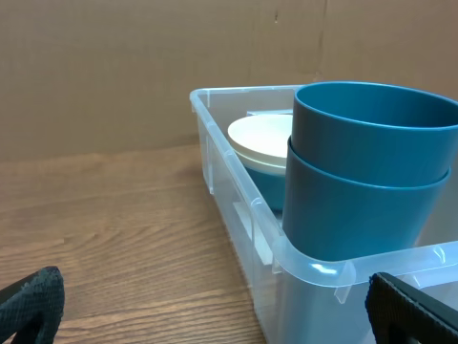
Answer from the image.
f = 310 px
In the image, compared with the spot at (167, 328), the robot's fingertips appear higher.
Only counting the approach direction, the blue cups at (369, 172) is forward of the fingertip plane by 6.2 centimeters.
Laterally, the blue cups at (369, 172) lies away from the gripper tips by 7.3 centimeters to the right.
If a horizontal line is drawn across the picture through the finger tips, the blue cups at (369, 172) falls above it.
